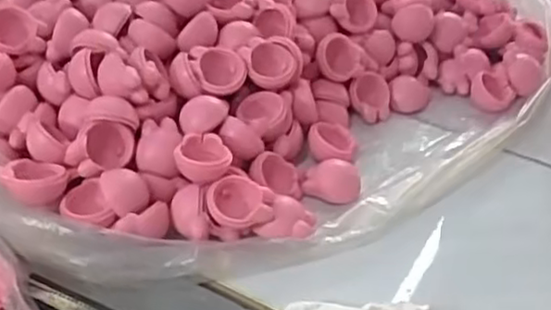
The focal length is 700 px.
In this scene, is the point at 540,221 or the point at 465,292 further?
the point at 540,221

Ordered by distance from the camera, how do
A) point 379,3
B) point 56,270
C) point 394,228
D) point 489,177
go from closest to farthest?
1. point 56,270
2. point 394,228
3. point 489,177
4. point 379,3

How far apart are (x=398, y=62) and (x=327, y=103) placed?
0.229 feet

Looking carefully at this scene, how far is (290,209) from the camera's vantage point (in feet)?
1.210

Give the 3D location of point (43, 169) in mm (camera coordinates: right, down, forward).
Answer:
(-119, 8, 364)

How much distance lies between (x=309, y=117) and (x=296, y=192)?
51mm

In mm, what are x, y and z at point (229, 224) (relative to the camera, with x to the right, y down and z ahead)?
(-23, 35, 353)

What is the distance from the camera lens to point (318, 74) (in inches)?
17.77

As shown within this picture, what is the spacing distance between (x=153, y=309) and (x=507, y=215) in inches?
8.07

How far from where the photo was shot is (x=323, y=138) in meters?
0.411

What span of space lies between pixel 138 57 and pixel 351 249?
0.155 m

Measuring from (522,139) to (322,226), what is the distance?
0.528ft

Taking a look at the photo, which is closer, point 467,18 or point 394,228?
point 394,228

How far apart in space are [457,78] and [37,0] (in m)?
0.281

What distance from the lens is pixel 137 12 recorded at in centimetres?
42.0

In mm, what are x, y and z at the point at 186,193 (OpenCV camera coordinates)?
(-46, 20, 363)

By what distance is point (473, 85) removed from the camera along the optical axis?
47.4 centimetres

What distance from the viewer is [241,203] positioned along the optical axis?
0.368 meters

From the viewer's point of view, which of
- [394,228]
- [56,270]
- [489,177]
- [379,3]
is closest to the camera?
[56,270]

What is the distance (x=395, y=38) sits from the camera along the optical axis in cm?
48.3

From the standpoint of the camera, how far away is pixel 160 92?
38.6cm

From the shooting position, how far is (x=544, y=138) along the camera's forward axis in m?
0.451

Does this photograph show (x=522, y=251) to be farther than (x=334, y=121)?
No
